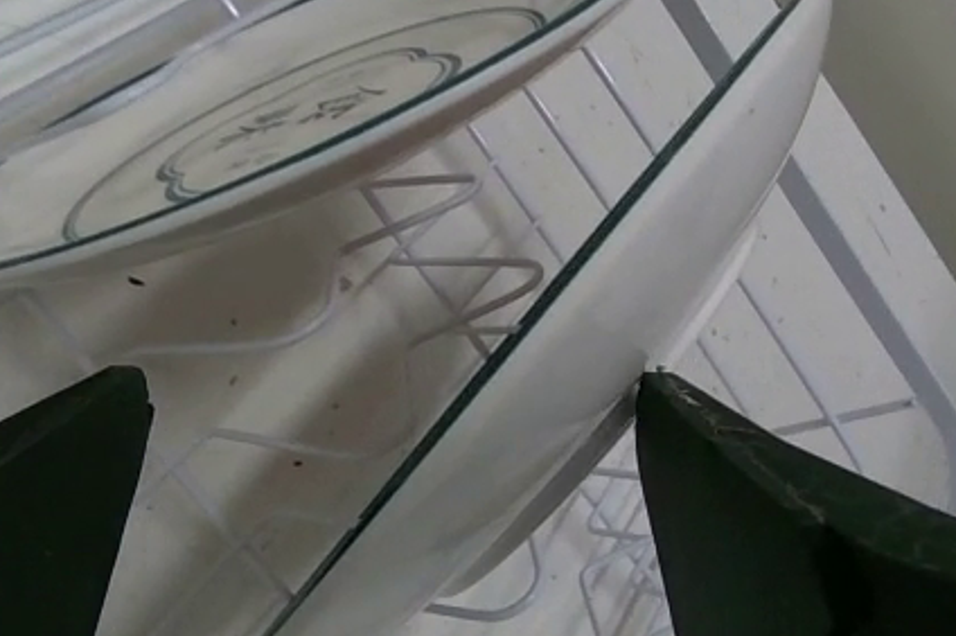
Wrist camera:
Input: Want the plate at pixel (632, 287) closer to the image centre? Push it from which side, right or left?
(A) left (B) right
Output: (B)
Input: To get the plate at pixel (632, 287) more centred, should the arm rotate the camera a bit left?
(A) no (B) yes
Output: (A)
